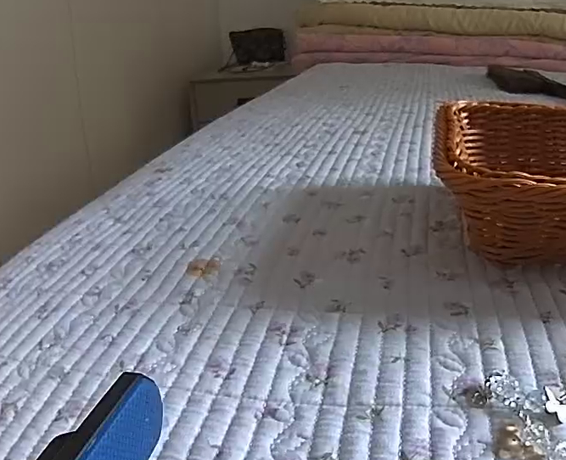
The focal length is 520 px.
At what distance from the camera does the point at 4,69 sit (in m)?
1.053

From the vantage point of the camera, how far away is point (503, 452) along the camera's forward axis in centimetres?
16.1

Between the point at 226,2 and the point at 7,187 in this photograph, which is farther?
the point at 226,2

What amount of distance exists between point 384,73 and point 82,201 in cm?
87.9

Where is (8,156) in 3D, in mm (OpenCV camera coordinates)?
(-655, -165, 1105)

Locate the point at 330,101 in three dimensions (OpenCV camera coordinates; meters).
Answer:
(0.066, -0.187, 0.747)

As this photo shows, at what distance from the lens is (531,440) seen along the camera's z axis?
0.534 ft

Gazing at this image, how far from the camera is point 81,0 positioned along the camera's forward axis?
1.263 m

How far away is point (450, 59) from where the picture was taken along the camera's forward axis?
3.748ft

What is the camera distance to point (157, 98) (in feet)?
5.554

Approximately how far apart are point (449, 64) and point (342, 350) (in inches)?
42.51

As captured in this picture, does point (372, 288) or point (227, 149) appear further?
point (227, 149)

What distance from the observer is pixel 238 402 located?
0.206 m

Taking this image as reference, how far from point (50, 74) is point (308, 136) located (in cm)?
94.0

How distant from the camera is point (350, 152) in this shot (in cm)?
49.8

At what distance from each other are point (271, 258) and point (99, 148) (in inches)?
49.78

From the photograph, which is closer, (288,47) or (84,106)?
(84,106)

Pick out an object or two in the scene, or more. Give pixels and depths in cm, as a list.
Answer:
- dark brush (536, 85): 79.7 cm
